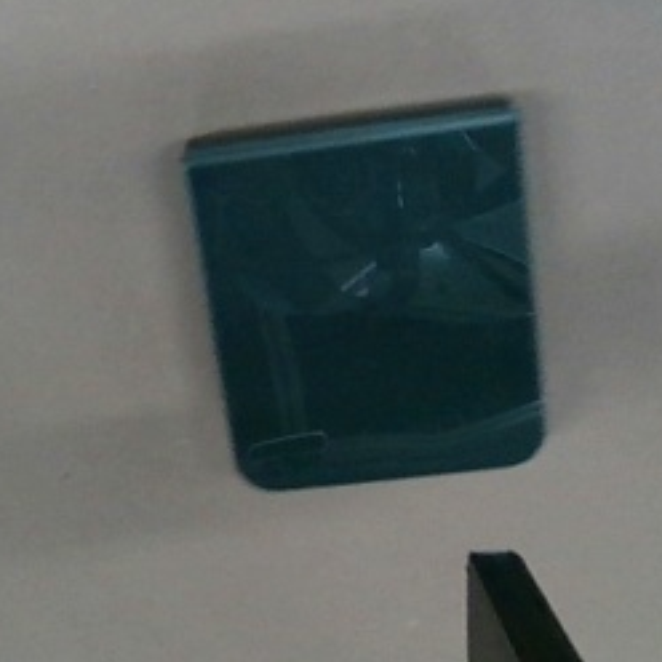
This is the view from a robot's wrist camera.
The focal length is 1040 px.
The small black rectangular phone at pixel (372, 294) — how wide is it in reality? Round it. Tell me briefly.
Best guess: 7 cm.
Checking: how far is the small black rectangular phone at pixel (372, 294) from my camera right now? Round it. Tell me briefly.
22 cm from the camera.
